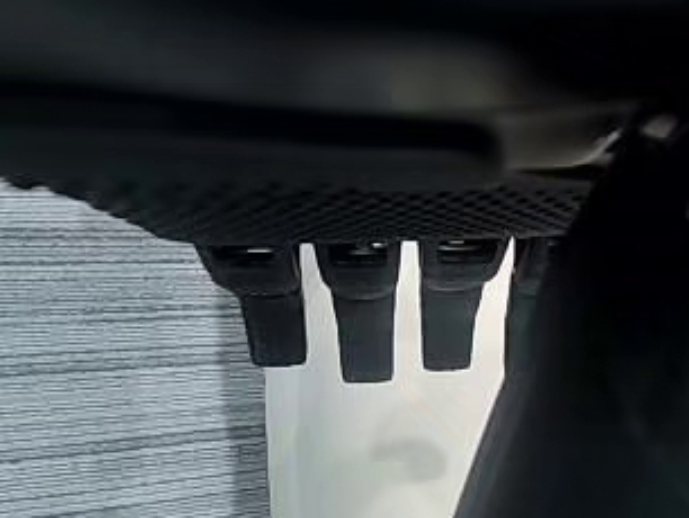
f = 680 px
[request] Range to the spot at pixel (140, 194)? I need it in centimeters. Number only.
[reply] 7.8
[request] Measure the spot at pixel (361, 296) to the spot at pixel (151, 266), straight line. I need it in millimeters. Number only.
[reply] 558
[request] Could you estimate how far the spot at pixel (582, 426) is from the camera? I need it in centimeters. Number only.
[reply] 6.0
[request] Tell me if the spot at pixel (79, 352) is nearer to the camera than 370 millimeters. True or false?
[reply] false
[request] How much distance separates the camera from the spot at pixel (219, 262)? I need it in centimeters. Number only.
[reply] 12.1
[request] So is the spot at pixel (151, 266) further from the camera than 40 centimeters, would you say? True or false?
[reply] true
